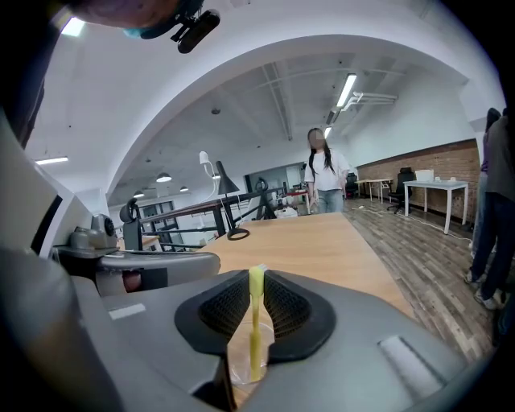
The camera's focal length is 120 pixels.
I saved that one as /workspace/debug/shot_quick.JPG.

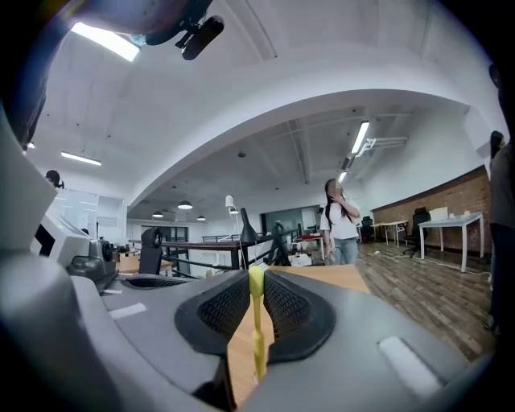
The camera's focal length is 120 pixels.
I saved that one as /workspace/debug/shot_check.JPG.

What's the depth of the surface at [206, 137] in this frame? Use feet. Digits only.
4.3

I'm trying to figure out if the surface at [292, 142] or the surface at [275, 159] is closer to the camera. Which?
surface at [292, 142]

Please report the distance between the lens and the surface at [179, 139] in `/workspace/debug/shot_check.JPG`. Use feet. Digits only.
5.5

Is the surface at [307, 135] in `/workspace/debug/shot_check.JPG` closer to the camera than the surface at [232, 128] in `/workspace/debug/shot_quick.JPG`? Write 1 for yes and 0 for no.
1

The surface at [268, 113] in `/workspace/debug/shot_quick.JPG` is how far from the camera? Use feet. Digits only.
10.6

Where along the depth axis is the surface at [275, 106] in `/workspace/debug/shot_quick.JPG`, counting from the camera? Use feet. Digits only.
9.6

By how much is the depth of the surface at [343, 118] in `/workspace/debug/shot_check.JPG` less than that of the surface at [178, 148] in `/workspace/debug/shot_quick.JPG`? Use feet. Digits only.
5.7

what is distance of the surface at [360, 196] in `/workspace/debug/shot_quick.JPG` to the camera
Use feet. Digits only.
14.7

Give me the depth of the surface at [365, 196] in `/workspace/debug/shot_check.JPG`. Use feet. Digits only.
14.6

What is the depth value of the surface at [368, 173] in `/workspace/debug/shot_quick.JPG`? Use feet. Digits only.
12.0

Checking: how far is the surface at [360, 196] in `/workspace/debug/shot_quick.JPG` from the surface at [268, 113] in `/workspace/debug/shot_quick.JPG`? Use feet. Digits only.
16.5

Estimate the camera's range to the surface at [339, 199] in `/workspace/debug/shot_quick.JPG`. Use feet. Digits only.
4.1

